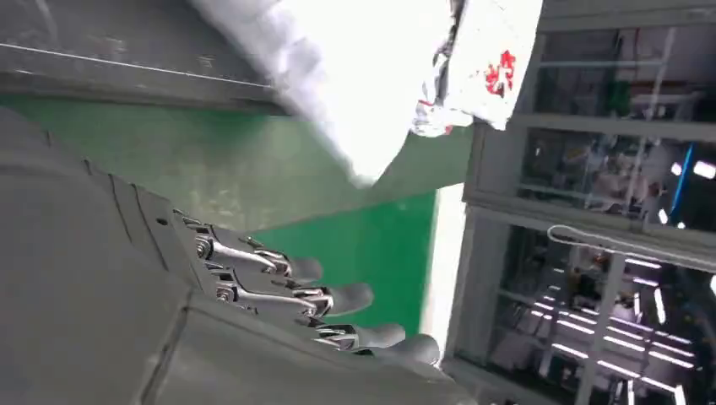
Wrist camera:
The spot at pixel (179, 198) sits 23.4 cm from the camera.
